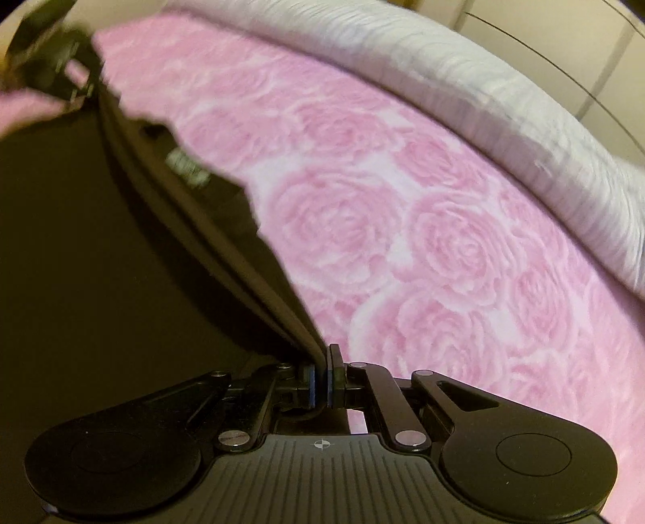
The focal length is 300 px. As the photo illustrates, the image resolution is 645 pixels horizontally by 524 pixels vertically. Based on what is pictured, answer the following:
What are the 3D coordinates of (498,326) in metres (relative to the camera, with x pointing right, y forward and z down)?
(0.110, 0.167, 0.030)

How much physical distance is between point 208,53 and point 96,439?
1.614 ft

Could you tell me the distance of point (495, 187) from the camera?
253 mm

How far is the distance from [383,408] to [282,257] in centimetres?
11.0

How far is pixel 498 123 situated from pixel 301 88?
0.226m

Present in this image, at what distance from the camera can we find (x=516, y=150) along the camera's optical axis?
26.4cm

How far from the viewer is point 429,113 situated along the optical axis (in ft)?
1.024

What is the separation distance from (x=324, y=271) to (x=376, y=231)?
1.88 inches

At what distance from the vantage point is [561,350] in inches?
6.56

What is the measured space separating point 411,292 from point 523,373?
9.2 centimetres

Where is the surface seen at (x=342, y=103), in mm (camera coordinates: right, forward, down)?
(17, 280, -188)

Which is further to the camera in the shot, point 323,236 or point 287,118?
point 287,118

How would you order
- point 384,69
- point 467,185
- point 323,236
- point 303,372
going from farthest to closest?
point 384,69, point 467,185, point 323,236, point 303,372

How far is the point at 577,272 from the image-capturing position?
0.218 meters

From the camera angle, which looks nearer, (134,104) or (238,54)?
(134,104)

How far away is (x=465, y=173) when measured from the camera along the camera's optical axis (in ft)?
0.827

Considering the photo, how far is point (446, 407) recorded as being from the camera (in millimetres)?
64

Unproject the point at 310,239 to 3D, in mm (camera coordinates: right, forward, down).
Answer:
(-9, 173, -23)

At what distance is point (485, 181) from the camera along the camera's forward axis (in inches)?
10.01

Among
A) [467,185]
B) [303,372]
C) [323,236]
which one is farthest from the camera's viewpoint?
[467,185]

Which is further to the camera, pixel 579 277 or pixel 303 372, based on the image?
pixel 579 277

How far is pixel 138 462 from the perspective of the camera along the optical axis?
4.3 cm

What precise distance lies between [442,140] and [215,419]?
31.9 cm
